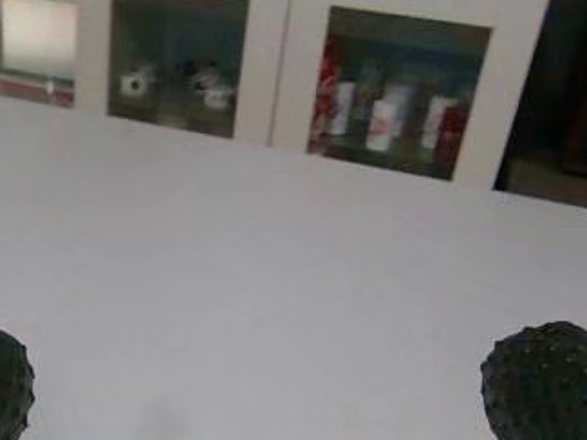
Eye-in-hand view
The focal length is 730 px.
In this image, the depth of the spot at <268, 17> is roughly 107cm.
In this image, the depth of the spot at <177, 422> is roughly 28cm.
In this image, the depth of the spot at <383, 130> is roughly 112cm.
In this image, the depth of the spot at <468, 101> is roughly 107cm.
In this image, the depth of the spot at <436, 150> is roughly 112cm.
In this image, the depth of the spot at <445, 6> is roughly 102cm.
